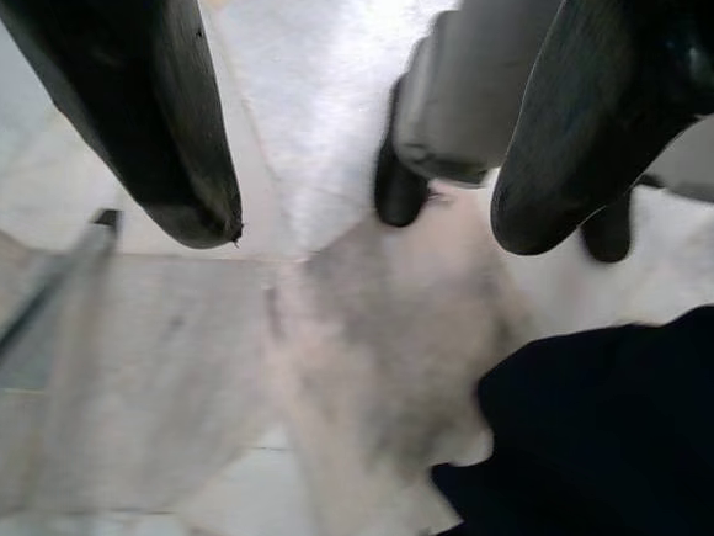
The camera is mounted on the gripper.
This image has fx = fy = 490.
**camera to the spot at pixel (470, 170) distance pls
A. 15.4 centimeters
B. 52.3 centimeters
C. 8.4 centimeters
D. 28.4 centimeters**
D. 28.4 centimeters

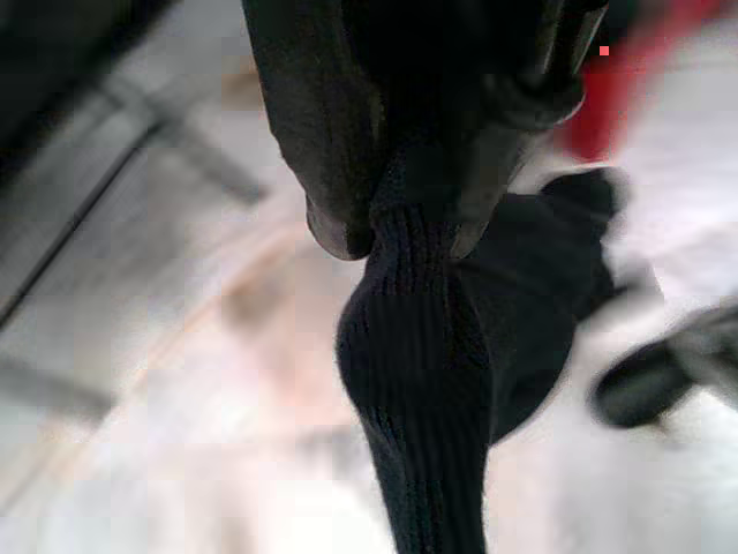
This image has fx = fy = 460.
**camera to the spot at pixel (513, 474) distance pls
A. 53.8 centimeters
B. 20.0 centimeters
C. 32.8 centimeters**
A. 53.8 centimeters

